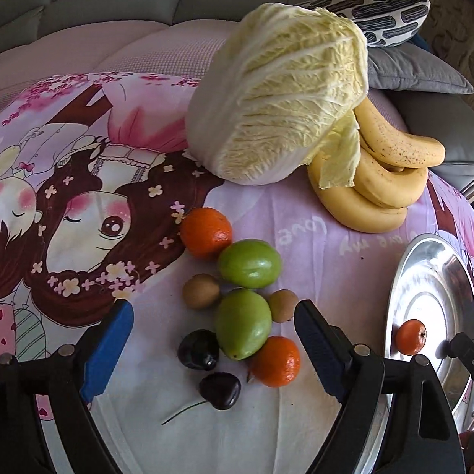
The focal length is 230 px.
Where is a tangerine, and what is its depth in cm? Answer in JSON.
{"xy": [205, 231], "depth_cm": 16.6}
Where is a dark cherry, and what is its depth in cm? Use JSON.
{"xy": [199, 348], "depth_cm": 14.2}
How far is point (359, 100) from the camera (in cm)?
11.3
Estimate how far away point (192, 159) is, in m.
0.234
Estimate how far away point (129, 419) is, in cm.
12.6
